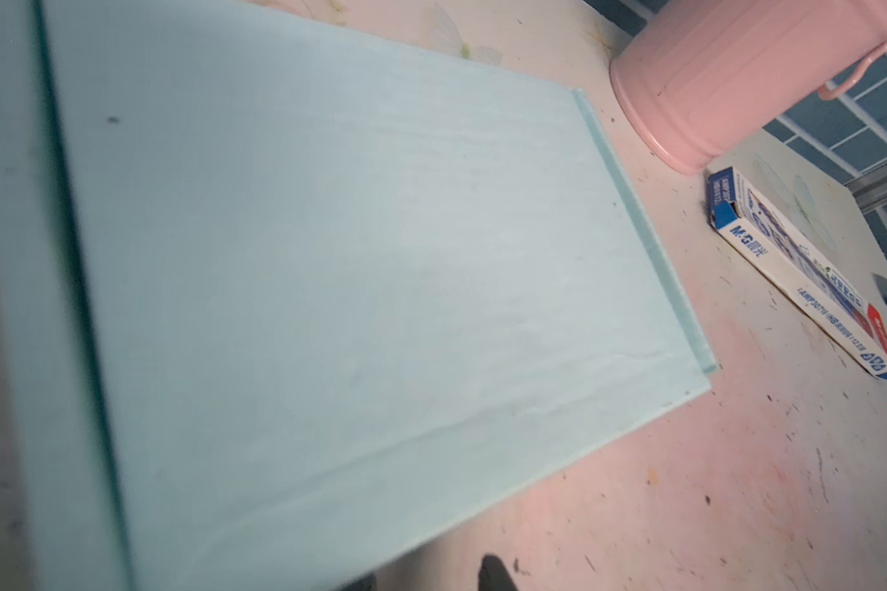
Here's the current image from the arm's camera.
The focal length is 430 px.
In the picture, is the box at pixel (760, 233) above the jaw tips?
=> Yes.
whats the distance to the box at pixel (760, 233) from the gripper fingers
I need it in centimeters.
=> 29.1 cm.
